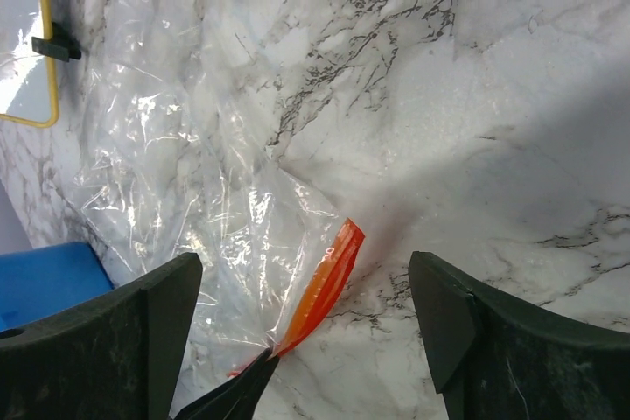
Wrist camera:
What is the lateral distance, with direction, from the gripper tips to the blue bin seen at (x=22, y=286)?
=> Roughly 33.5 centimetres to the left for the blue bin seen at (x=22, y=286).
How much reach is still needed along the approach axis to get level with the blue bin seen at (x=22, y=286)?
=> Still 13.1 centimetres.
